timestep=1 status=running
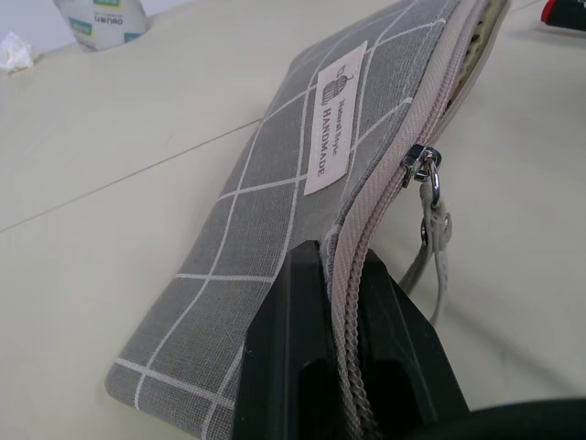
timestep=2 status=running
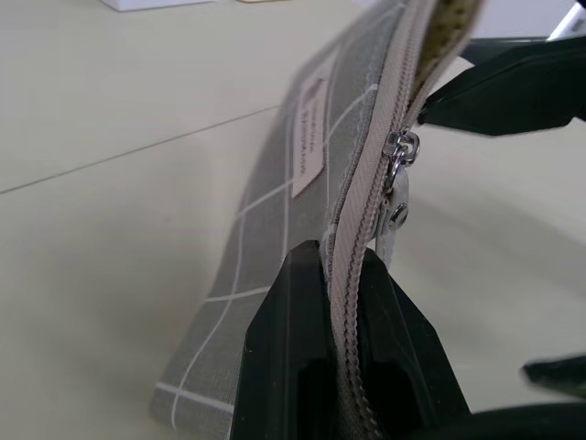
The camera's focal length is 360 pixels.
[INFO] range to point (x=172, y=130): 0.27 meters
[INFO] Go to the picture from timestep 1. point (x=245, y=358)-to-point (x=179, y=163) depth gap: 0.20 meters
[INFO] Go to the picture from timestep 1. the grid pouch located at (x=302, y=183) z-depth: 0.13 meters
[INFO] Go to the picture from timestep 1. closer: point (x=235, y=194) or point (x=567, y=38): point (x=235, y=194)
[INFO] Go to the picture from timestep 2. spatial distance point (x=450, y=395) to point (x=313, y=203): 0.07 meters
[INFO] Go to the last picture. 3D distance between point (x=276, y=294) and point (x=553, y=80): 0.11 meters
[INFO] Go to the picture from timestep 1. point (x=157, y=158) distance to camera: 0.26 meters
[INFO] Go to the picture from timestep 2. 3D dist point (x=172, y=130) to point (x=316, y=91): 0.16 meters
